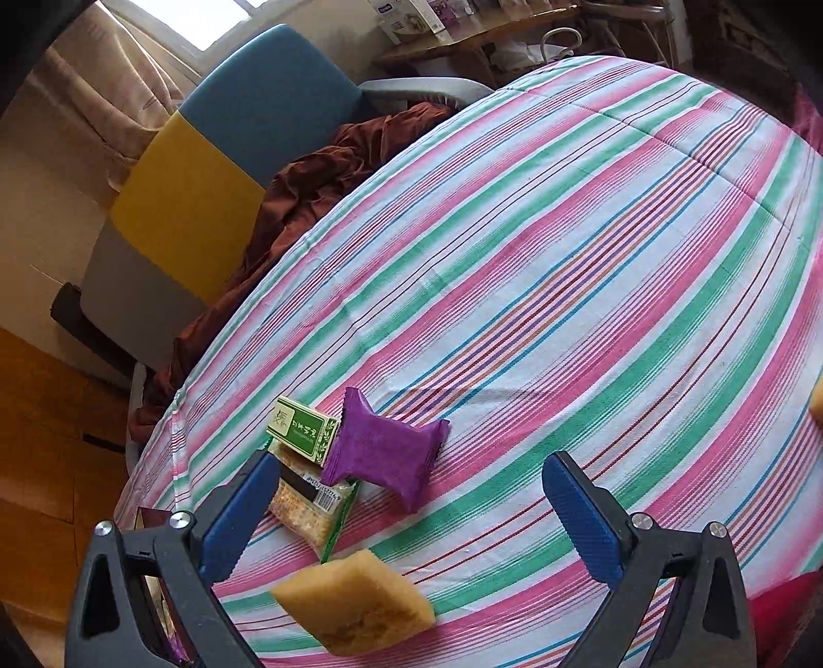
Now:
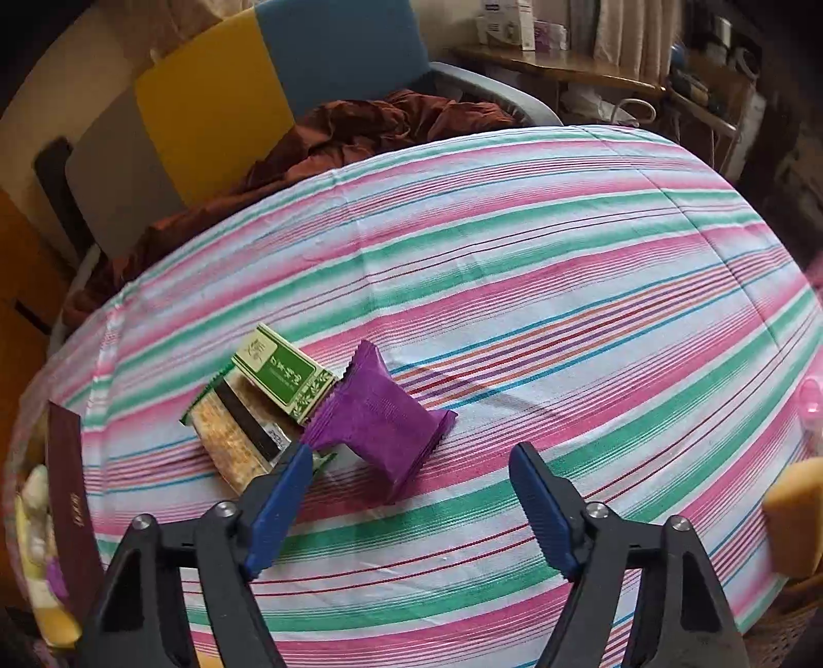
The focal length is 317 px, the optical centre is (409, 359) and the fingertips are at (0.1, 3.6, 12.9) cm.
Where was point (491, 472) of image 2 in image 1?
[490, 464]
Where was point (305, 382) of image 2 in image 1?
[319, 433]
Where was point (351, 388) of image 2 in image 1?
[346, 429]
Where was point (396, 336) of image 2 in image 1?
[386, 369]
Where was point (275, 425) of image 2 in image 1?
[311, 472]
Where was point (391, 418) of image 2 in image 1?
[379, 445]
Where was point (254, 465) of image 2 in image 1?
[303, 508]
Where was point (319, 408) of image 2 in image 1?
[330, 451]
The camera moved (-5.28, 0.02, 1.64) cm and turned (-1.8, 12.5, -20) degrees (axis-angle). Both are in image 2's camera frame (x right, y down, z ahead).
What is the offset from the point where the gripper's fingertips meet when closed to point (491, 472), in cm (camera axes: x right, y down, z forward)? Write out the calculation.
Same point in image 1: (490, 464)
Lens distortion: small
With the camera's turn undone = (490, 464) rotated by (1.8, -12.5, 20) degrees = (383, 460)
Disparity in x = 383 − 491 = -108 px
Pixels from centre = 383 − 409 = -26 px
Depth = (focal length × move right − pixels from centre × move ahead) / disparity = (317 × (-5.28) − (-26) × 1.64) / (-108) = (-1673.76 − (-42.64)) / (-108) = -1631.12 / (-108) = 15.1 cm
Right of the camera ≈ 4.2 cm
Down from the camera ≈ 5.8 cm
From the fingertips = (right, down, depth) − fingertips = (4.2, 5.8, 15.1) − (0.1, 3.6, 12.9) = (4.1, 2.2, 2.2) cm
Between the fingers? no
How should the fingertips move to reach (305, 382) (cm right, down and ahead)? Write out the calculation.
Same point in image 1: (319, 433)
Lens distortion: small
With the camera's turn undone = (319, 433) rotated by (1.8, -12.5, 20) degrees = (219, 378)
Disparity in x = 219 − 305 = -86 px
Pixels from centre = 219 − 409 = -190 px
Depth = (focal length × move right − pixels from centre × move ahead) / disparity = (317 × (-5.28) − (-190) × 1.64) / (-86) = (-1673.76 − (-311.6)) / (-86) = -1362.16 / (-86) = 15.8 cm
Right of the camera ≈ -5.4 cm
Down from the camera ≈ 1.1 cm
From the fingertips = (right, down, depth) − fingertips = (-5.4, 1.1, 15.8) − (0.1, 3.6, 12.9) = (-5.5, -2.5, 2.9) cm
Between the fingers? no
